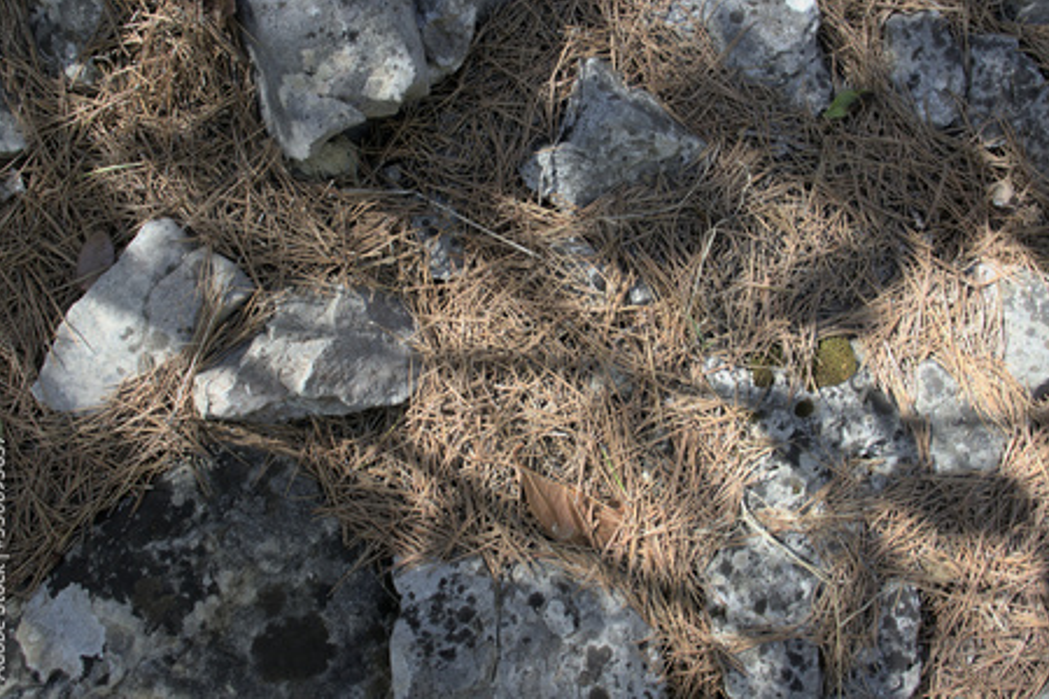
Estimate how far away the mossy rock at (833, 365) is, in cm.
69.6
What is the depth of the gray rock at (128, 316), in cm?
66.7
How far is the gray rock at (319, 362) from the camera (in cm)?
66.2
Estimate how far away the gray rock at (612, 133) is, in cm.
71.3
